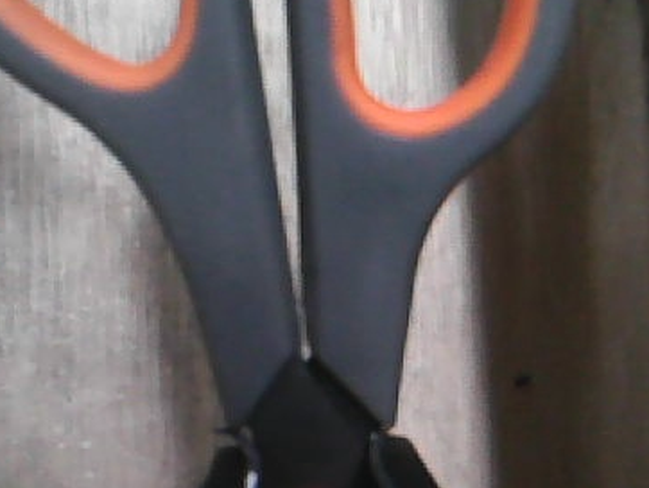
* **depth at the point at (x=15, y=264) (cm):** 15.5
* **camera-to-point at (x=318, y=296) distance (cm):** 10.4
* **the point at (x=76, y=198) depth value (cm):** 16.0
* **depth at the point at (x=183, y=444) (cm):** 16.3
